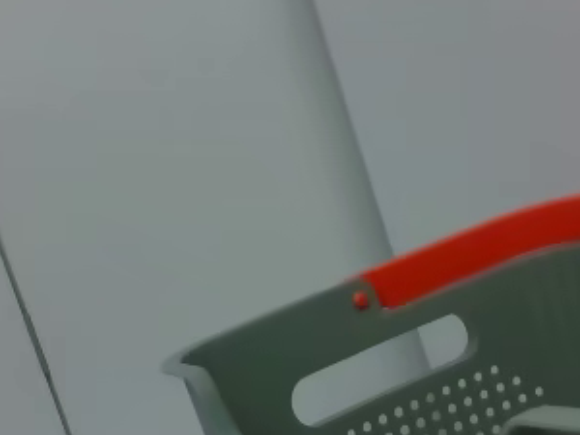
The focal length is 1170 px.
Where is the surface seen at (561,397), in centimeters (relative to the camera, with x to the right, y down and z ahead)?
(14.8, 9.8, 64.4)

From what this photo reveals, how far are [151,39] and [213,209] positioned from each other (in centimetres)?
13.8

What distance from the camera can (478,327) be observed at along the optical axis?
635 millimetres

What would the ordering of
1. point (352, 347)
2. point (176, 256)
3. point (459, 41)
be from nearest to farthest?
point (352, 347) → point (459, 41) → point (176, 256)

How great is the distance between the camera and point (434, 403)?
62.3cm

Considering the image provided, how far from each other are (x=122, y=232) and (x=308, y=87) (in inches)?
7.62

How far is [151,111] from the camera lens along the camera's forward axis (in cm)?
89.2

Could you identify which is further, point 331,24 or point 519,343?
point 331,24

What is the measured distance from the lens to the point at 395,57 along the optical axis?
83.6 centimetres

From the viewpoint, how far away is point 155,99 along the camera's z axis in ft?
2.931

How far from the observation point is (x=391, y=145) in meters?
0.882

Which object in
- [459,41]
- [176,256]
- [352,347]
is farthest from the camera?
[176,256]

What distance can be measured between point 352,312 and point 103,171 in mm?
327

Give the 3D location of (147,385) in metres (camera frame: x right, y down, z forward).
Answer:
(-0.108, 0.129, 0.885)

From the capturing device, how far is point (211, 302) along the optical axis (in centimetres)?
90.8

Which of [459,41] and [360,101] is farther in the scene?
[360,101]

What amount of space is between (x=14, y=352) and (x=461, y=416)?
36.3 centimetres

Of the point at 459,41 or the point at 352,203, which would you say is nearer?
the point at 459,41

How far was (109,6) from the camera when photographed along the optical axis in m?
0.880

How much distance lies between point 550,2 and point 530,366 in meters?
0.201

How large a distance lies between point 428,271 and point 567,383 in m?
0.099

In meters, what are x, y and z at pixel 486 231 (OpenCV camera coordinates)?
(0.106, 0.008, 0.642)

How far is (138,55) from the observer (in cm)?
88.9
